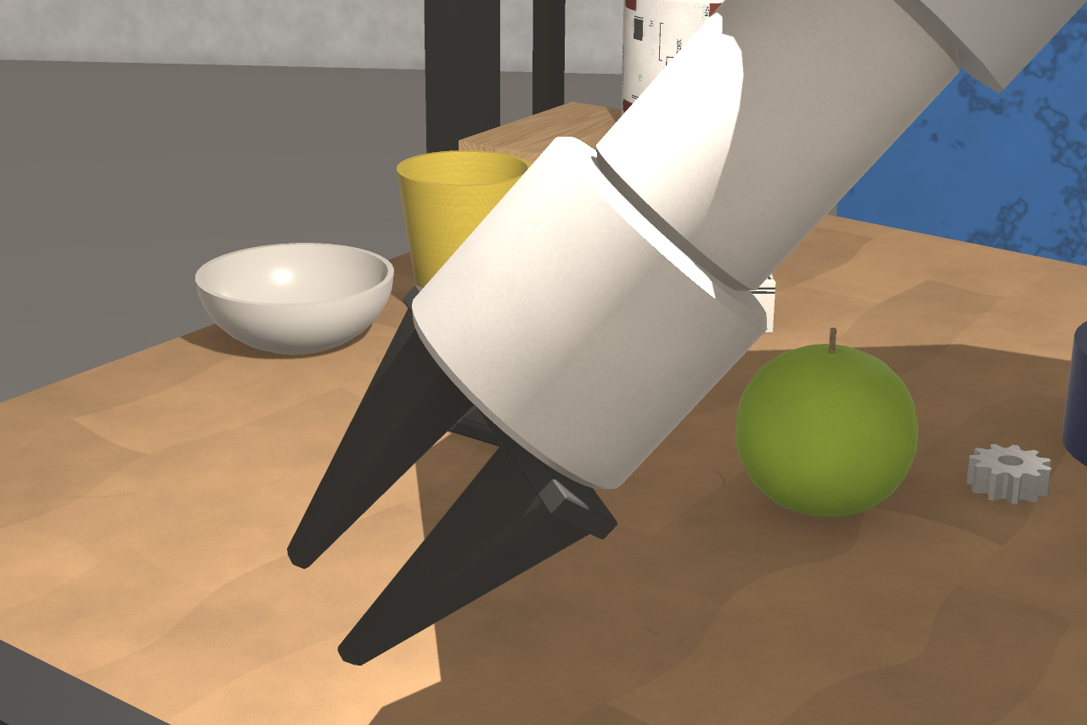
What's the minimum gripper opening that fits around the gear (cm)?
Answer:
About 3.3cm.
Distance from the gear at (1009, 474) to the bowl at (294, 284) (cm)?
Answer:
About 39.2cm.
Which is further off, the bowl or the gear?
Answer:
The bowl.
